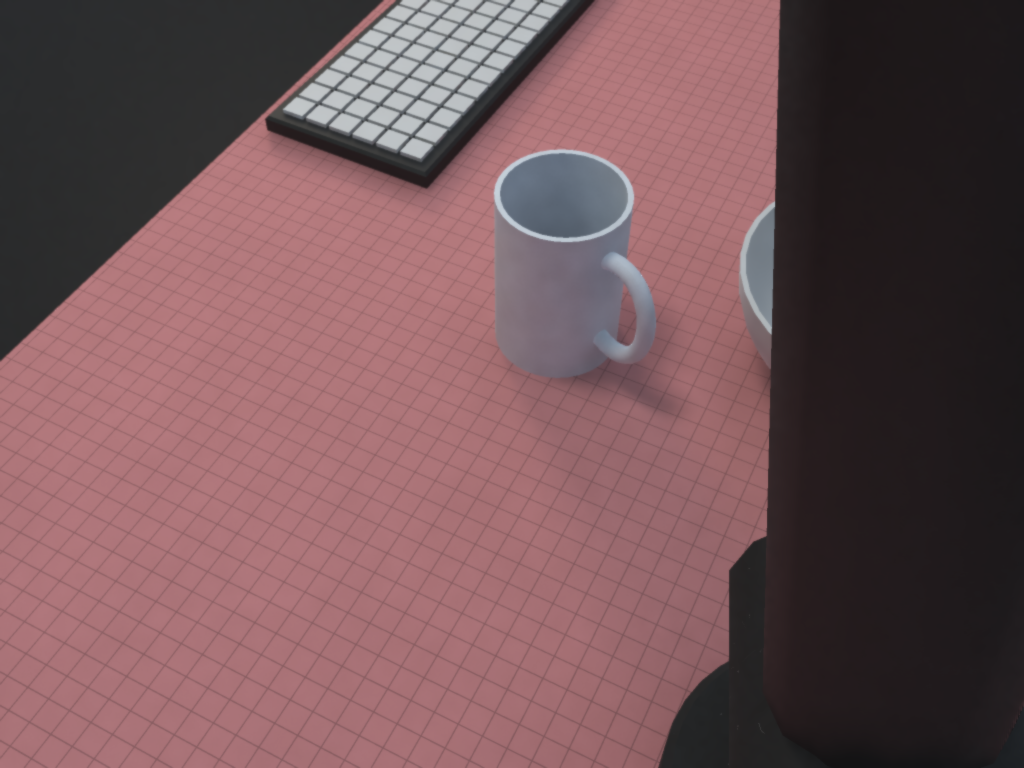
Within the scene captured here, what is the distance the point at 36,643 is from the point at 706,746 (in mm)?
313

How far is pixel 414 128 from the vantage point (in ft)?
2.41

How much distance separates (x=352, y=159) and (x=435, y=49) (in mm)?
125

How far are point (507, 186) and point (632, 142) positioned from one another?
0.21 metres

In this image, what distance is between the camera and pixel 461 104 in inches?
29.64

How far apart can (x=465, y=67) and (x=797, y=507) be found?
599 mm

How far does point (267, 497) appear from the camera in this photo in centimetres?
56.5

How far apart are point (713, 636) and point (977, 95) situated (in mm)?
406

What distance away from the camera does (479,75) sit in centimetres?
77.5

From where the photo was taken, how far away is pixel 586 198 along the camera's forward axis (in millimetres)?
601

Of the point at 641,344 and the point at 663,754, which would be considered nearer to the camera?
the point at 663,754

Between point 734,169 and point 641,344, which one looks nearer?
point 641,344

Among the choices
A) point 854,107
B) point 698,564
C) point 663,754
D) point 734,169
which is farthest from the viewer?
point 734,169

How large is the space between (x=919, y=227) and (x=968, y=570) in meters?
0.10

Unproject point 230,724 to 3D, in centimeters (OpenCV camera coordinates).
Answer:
(-12.7, 15.3, 48.8)

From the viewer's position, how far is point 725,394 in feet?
2.01

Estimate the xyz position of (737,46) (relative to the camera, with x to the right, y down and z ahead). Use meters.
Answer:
(0.173, -0.259, 0.830)

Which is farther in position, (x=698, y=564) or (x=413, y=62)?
(x=413, y=62)

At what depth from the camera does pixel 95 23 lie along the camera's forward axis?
191.2 cm

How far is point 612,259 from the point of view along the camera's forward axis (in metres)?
0.55

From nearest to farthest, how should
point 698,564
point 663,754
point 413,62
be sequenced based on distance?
point 663,754
point 698,564
point 413,62

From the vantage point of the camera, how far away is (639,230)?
697mm

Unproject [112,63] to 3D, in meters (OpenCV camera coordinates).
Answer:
(-0.678, -0.544, 1.836)
